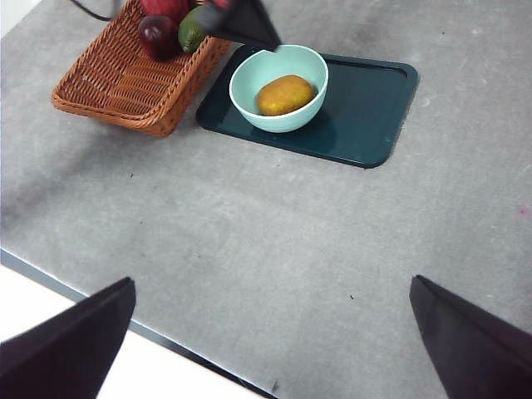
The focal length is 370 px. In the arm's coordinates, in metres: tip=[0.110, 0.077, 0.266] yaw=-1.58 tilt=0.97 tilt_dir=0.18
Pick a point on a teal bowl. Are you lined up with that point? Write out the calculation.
Teal bowl: pixel (264, 66)
Where the gripper would land if lowered vertically: (346, 385)
Offset right in the image: about -0.060 m
Offset up in the image: about 0.363 m
Image right, in the arm's axes = (cos(yaw), sin(yaw)) = (cos(-1.58), sin(-1.58)) = (-0.009, -1.000)
Image up, in the arm's axes = (-sin(yaw), cos(yaw)) = (1.000, -0.009)
Move = offset right * image right + offset up * image up = -0.060 * (-0.009, -1.000) + 0.363 * (1.000, -0.009) = (0.364, 0.057) m
New position = tip + move = (0.110, 0.077) + (0.364, 0.057) = (0.474, 0.134) m
Distance to move = sqrt(0.364^2 + 0.057^2) = 0.368 m
Lined up (within 0.02 m)? 0.368 >= 0.02, so no
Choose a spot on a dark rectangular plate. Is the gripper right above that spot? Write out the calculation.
Dark rectangular plate: pixel (353, 130)
Where the gripper would land if lowered vertically: (346, 385)
Offset right in the image: about 0.038 m
Offset up in the image: about 0.274 m
Image right, in the arm's axes = (cos(yaw), sin(yaw)) = (cos(-1.58), sin(-1.58)) = (-0.009, -1.000)
Image up, in the arm's axes = (-sin(yaw), cos(yaw)) = (1.000, -0.009)
Move = offset right * image right + offset up * image up = 0.038 * (-0.009, -1.000) + 0.274 * (1.000, -0.009) = (0.274, -0.040) m
New position = tip + move = (0.110, 0.077) + (0.274, -0.040) = (0.384, 0.037) m
Distance to move = sqrt(0.274^2 + (-0.040)^2) = 0.277 m
Lined up (within 0.02 m)? 0.277 >= 0.02, so no
